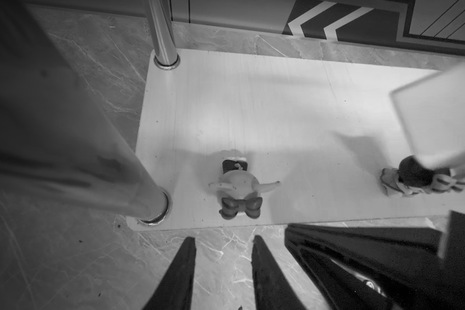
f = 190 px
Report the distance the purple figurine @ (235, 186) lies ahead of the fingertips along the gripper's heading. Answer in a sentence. Along where the gripper points, the separation between its tips and the purple figurine @ (235, 186) is 1.9 inches.
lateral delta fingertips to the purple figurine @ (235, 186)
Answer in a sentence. The side-to-side move that centers the gripper on the purple figurine @ (235, 186) is 0.4 inches right.
